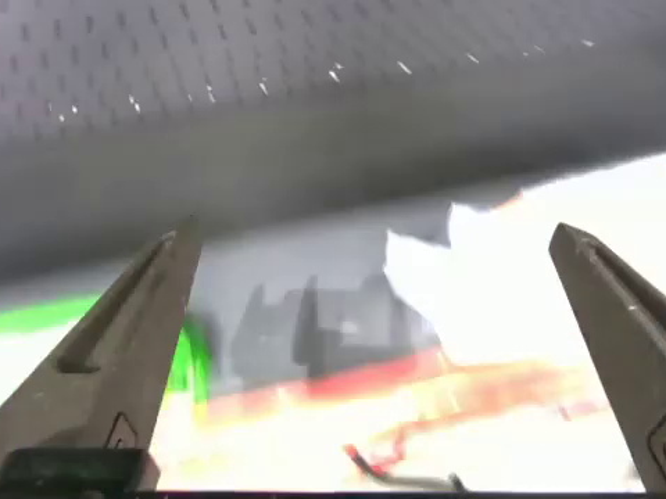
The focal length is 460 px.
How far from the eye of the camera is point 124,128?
491 mm

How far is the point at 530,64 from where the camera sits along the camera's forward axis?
519mm

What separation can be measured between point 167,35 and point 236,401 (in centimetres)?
34.6

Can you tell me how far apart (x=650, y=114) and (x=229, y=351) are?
482 millimetres

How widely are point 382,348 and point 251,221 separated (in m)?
0.167

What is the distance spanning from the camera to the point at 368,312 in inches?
14.66

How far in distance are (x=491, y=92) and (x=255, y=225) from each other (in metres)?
0.300

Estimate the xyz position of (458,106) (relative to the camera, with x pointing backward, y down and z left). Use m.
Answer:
(-0.487, -0.155, -0.136)

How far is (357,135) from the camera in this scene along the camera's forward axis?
468 mm

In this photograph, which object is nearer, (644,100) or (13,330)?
(13,330)

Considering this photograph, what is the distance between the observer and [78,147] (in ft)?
1.578

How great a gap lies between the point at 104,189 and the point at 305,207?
202 millimetres

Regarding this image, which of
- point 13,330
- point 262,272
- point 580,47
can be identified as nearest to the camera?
point 13,330

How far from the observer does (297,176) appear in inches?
17.44

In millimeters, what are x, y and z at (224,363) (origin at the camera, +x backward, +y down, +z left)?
(-361, 91, 87)

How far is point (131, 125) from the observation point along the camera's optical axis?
0.494 m

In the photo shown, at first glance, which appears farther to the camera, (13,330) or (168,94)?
(168,94)

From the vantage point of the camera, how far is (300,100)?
500 millimetres

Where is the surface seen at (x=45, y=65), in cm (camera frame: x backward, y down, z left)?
(-44.2, -17.6, 27.6)

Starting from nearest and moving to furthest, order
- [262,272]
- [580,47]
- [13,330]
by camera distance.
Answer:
[13,330] → [262,272] → [580,47]

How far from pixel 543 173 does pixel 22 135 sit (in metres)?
0.540

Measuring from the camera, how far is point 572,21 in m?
0.509
